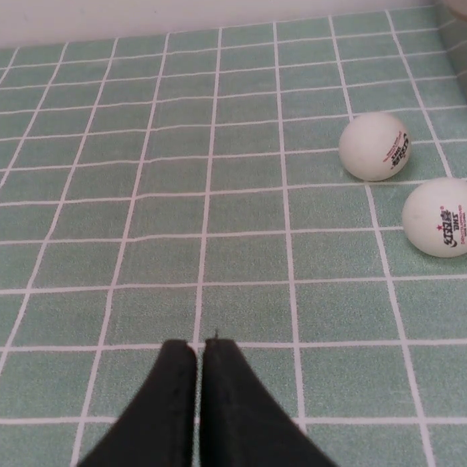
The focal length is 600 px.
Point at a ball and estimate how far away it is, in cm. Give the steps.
Position in the image: (445, 208)
Edges: (446, 177), (446, 257)
Apparent size = 257 - 177 = 80 px
Physical size: about 4.4 cm
Distance from the camera = focal length * physical size / apparent size = 600 * 4.4 / 80 = 33.0 cm
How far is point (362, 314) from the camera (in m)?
0.322
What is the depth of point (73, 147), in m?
0.485
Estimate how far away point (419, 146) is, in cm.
41.8
